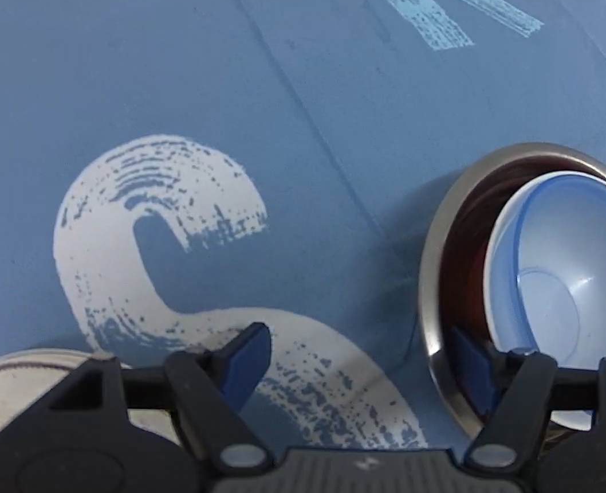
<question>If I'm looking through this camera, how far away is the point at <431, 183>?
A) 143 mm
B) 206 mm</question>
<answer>B)</answer>
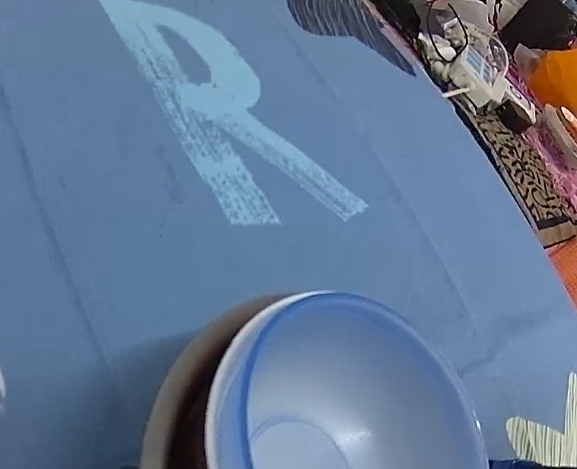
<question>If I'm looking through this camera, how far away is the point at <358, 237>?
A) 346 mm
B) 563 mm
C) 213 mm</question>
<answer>A)</answer>
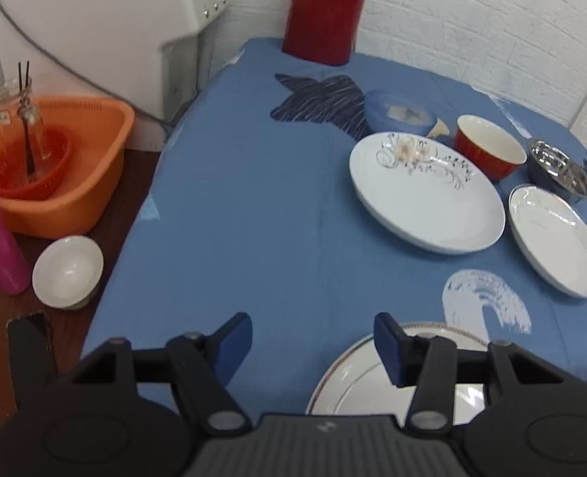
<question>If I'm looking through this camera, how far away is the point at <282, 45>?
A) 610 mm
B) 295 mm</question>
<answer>A)</answer>
